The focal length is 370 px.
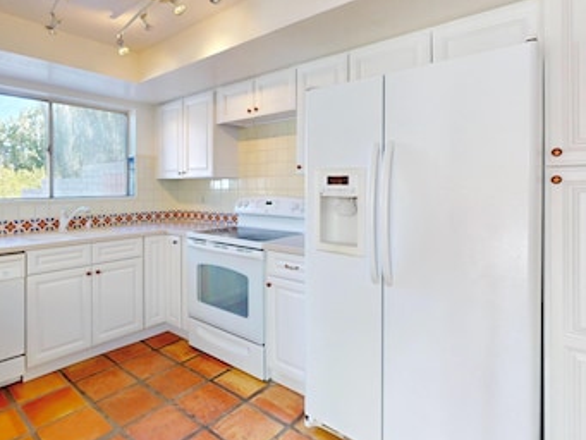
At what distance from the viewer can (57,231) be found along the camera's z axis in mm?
2801

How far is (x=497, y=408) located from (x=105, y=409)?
6.21ft

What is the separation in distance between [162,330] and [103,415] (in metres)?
1.12

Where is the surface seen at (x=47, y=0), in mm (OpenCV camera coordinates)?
(-1449, -1291, 1877)

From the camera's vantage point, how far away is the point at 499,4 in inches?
73.9

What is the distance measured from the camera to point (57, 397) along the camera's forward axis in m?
2.12

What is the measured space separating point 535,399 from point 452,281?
0.45m

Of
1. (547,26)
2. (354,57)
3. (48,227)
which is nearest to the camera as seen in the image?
(547,26)

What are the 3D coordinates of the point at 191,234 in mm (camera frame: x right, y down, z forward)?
(-815, 102, 2835)

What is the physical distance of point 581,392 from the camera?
153 cm

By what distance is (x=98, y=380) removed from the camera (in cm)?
234

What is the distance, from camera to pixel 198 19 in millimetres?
2319

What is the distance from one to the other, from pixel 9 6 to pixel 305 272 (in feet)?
7.73

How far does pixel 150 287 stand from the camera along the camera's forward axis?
9.65 feet

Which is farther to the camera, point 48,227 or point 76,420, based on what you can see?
point 48,227

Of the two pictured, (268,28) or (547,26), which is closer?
(547,26)

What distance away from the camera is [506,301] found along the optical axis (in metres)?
1.52

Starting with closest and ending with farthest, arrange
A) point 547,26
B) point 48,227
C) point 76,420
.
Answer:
point 547,26 < point 76,420 < point 48,227

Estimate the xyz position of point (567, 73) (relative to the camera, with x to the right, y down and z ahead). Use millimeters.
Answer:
(953, -537, 1467)

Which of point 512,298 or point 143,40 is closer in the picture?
point 512,298

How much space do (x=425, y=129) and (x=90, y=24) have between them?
2202mm

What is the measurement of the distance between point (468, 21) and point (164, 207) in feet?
9.81

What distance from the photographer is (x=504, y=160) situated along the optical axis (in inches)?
57.9
